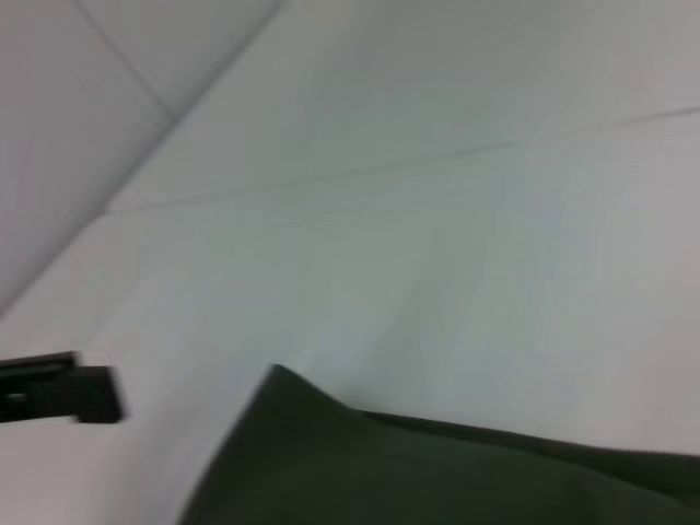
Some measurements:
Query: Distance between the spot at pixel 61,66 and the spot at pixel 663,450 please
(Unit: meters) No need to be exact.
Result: 0.84
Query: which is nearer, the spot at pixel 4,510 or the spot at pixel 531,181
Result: spot at pixel 531,181
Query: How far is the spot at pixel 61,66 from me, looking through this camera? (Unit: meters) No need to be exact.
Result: 0.85
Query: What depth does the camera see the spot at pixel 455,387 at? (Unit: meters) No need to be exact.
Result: 0.32
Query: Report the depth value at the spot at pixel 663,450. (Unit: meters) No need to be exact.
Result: 0.24
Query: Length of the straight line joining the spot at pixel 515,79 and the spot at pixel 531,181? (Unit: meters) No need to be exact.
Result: 0.13
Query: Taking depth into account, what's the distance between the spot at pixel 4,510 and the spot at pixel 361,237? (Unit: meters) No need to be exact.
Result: 0.32
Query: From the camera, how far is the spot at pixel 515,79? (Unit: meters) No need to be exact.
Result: 0.50
